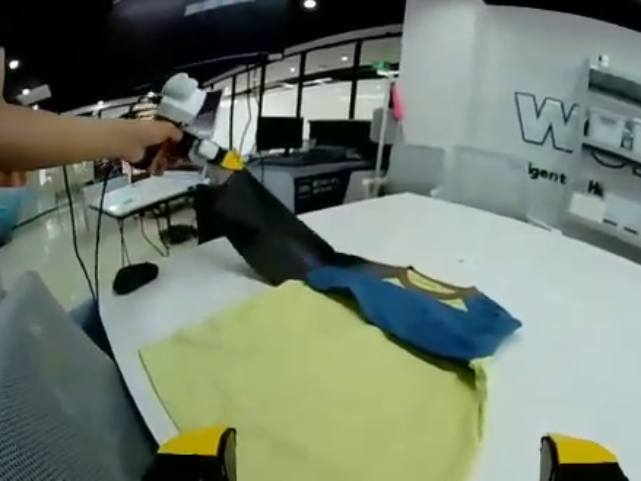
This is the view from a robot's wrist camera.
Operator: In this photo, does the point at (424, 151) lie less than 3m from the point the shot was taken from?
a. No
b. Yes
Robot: b.
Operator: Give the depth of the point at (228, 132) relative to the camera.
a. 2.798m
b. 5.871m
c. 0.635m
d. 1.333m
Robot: b.
